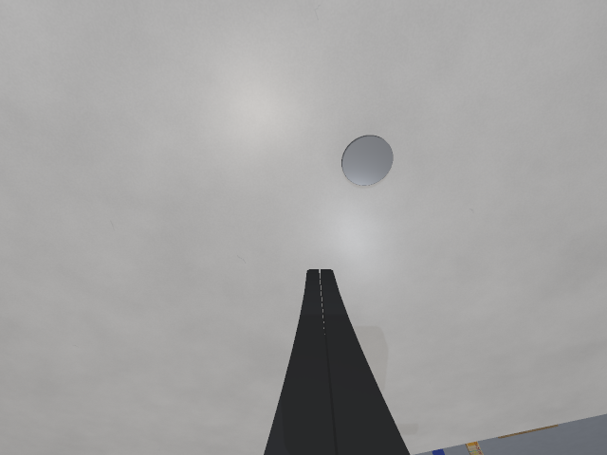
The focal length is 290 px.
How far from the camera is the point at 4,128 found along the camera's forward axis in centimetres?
11.7

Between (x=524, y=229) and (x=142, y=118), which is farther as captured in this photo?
(x=524, y=229)

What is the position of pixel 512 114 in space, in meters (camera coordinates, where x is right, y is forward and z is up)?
(0.089, 0.122, 0.048)

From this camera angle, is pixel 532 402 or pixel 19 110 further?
pixel 532 402

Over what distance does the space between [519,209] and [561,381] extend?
189mm

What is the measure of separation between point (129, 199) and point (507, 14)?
17.1 centimetres

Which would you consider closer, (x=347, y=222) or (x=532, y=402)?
(x=347, y=222)

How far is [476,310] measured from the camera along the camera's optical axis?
18.6cm

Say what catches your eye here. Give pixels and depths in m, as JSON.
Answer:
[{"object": "coin", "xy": [367, 160], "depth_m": 0.128}]

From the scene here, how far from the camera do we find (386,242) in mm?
155

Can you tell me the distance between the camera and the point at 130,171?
12.9cm

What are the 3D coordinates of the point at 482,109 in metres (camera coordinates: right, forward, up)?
(0.075, 0.121, 0.049)

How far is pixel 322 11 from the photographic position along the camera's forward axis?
10.1 cm

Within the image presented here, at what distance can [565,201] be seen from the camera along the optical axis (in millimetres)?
146

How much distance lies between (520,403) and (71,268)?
0.353 metres

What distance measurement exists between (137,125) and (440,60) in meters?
0.123

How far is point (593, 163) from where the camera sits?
136 mm

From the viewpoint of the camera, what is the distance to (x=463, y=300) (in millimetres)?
181
